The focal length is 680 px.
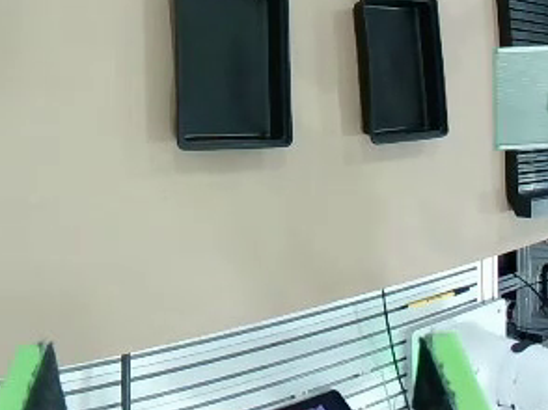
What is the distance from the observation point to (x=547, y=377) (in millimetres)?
960

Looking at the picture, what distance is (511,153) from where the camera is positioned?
985mm

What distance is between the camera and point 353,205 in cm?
82.9

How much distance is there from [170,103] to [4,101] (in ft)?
0.571

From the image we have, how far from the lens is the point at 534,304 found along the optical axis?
2387 mm

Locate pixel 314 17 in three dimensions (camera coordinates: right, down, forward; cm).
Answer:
(4.9, -22.2, 77.7)

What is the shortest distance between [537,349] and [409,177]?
0.395 meters

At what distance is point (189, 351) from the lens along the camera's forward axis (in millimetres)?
873

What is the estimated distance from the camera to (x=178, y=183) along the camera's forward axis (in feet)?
2.280

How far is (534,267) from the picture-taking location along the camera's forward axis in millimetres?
2271

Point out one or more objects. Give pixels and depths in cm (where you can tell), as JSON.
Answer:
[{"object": "BCB", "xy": [534, 92]}, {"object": "trays", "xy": [230, 54], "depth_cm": 71.6}]

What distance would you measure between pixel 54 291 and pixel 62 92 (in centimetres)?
19.5

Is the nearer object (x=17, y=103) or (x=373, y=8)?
(x=17, y=103)

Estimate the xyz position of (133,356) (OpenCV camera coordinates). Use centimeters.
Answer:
(-17.8, 19.7, 83.2)

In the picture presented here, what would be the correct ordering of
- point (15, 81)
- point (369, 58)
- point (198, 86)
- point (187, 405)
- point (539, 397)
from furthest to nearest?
point (539, 397), point (187, 405), point (369, 58), point (198, 86), point (15, 81)

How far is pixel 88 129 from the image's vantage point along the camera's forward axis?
63.7 cm

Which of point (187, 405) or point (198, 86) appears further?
point (187, 405)

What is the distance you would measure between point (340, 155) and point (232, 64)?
18.3cm
